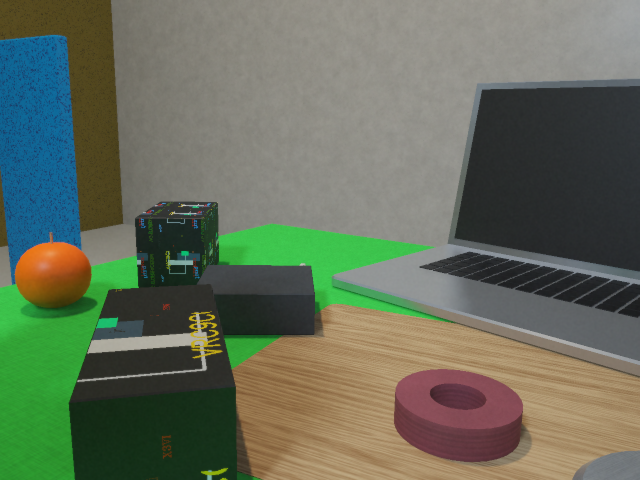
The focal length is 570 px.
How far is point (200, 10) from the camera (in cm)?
373.1
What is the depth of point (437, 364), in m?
0.416
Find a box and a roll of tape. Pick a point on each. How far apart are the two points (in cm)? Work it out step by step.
Box: at (155, 390), depth ≈ 24.3 cm
Roll of tape: at (458, 427), depth ≈ 29.5 cm
Gap in the image plane ≈ 14.6 cm
Depth gap = 29.5 − 24.3 = 5.2 cm
Total distance = √(gap in the image plane² + depth gap²) = √(14.6² + 5.2²) = 15.5 cm
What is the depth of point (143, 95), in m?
4.112
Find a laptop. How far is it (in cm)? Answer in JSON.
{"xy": [537, 225], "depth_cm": 68.5}
